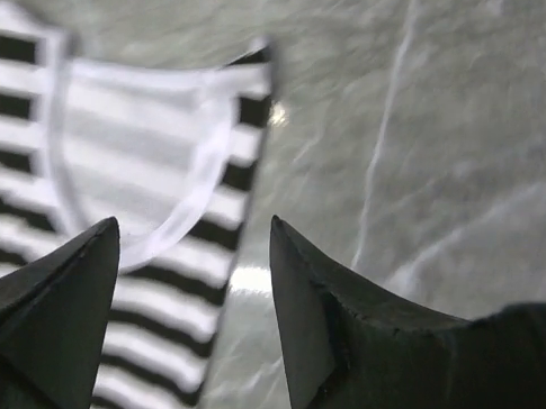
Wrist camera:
left/right shift for the striped fabric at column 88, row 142 ... 0.076m to the left
estimated depth of the striped fabric ... 0.297m
